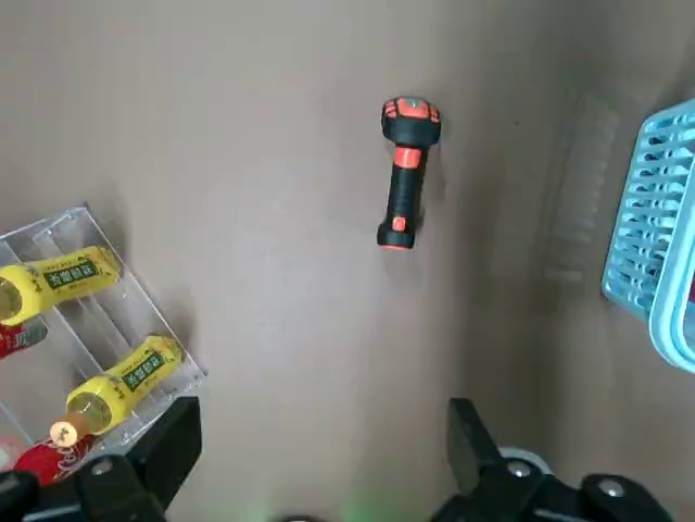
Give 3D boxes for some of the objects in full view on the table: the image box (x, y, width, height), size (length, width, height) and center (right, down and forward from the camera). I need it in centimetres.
1. black and orange flashlight: [377, 97, 64, 153]; [18.9, 7.1, 5.9]; [7.8, -11.1, 55.4] cm

